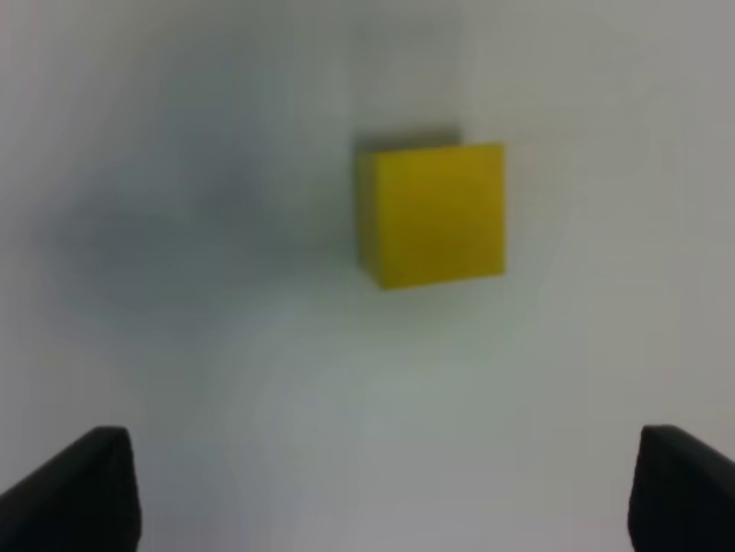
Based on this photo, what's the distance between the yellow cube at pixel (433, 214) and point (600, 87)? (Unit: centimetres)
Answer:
9.1 centimetres
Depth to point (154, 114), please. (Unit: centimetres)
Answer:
20.9 centimetres
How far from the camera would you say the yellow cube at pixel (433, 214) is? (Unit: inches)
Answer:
7.6 inches
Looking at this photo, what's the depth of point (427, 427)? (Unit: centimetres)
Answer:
24.1 centimetres
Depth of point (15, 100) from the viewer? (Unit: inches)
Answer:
7.9 inches
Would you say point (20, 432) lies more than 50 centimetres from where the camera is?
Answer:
No
